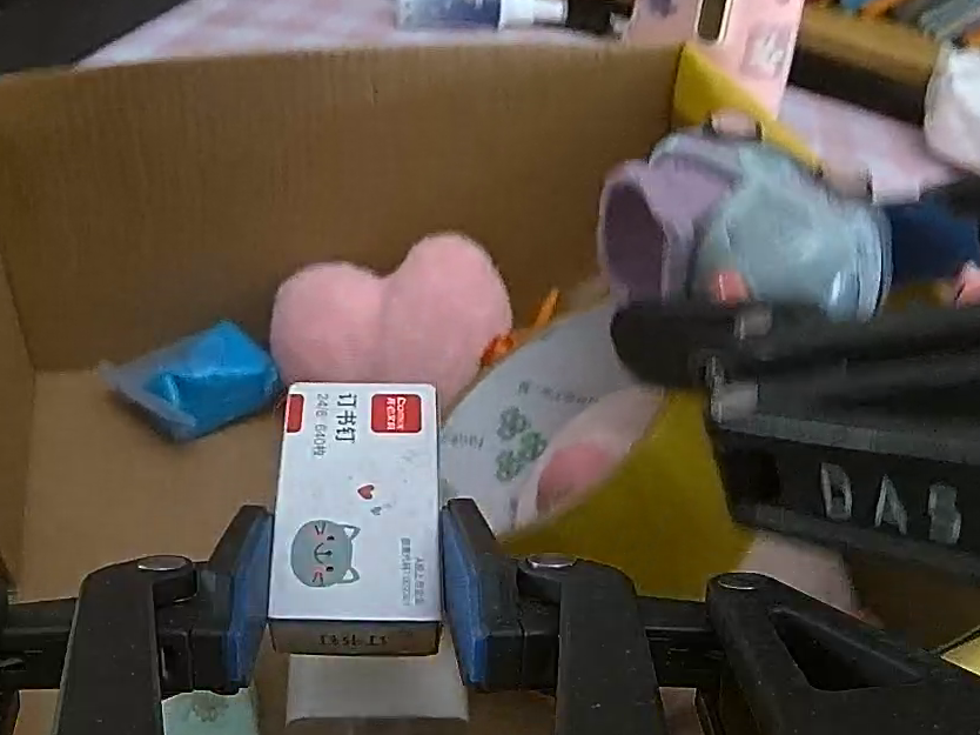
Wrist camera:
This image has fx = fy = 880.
- Estimate the distance from the camera to the box seen at column 357, row 479.
- 14.6cm.
- wondering how long the blue wrapper seen at column 214, row 379 is
- 4.6cm.
- How wide is the blue wrapper seen at column 214, row 379 from the gripper's point of view?
- 3.1cm.
